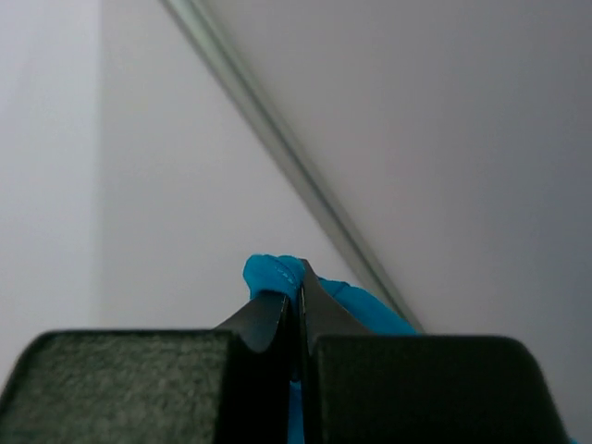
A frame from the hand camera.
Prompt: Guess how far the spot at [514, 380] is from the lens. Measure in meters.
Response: It's about 0.031 meters away.

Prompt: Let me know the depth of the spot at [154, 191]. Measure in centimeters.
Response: Its depth is about 40.2 centimeters.

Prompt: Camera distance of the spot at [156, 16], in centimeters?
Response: Maybe 37.5 centimeters.

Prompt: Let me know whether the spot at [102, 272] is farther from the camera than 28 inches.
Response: nope

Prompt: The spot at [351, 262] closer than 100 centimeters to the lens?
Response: yep

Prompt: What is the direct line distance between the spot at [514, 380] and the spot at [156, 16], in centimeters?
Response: Best guess: 44.8 centimeters.

